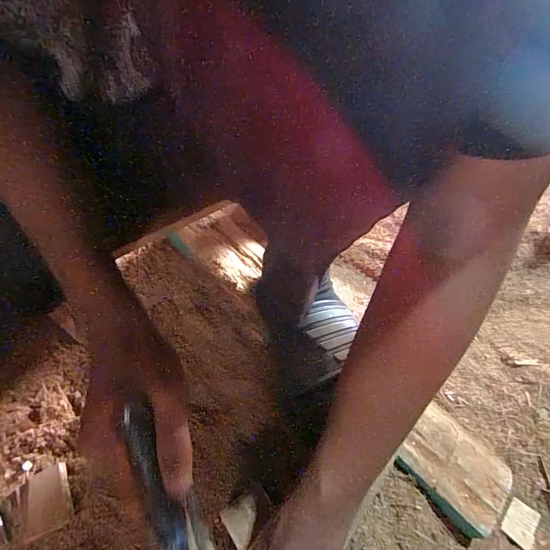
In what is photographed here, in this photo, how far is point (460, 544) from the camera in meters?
0.352

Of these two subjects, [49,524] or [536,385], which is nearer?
[49,524]

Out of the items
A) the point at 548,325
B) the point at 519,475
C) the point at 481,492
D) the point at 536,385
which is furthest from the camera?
the point at 548,325

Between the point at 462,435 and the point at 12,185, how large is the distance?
20.88 inches

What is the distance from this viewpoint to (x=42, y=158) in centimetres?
35.7

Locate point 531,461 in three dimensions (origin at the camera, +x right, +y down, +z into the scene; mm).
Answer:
(303, 221, 401)

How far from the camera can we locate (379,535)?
0.353 m

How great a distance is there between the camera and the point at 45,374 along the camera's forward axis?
469 millimetres

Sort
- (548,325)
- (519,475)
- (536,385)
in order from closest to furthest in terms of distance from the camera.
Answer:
(519,475) → (536,385) → (548,325)

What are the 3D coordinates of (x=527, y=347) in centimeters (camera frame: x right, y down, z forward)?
(36.0, 10.5, 49.3)

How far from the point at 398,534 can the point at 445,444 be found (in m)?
0.105

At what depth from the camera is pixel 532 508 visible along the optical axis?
0.376 m

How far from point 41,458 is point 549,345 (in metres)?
0.667

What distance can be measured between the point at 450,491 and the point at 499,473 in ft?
0.237

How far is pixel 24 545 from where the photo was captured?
0.361 metres

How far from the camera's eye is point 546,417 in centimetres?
42.2

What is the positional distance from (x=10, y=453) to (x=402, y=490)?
0.436 m

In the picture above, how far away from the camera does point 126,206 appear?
408mm

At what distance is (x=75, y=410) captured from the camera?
43.9 centimetres

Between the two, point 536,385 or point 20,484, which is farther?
point 536,385

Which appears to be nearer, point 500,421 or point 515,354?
point 500,421

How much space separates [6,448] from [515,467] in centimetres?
58.5

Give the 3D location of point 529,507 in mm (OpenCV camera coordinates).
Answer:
(284, 261, 376)
